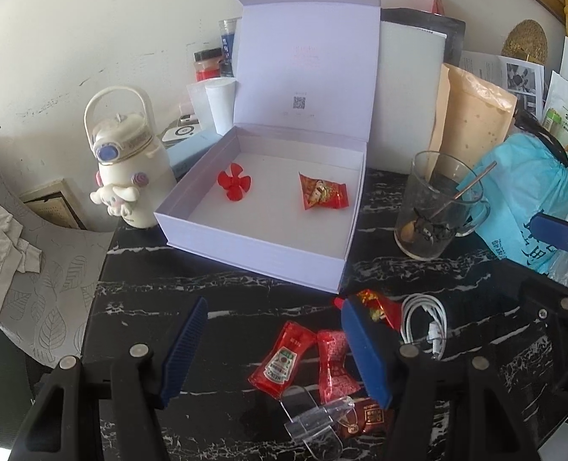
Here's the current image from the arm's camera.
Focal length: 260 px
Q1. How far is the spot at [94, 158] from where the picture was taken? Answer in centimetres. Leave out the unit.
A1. 60.9

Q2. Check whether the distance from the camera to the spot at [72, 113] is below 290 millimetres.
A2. nope

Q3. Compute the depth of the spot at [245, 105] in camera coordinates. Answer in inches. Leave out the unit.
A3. 15.5

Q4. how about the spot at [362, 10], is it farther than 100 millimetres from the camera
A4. yep

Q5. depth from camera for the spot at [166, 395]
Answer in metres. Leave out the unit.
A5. 0.060

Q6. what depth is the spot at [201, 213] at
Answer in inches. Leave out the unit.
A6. 13.9

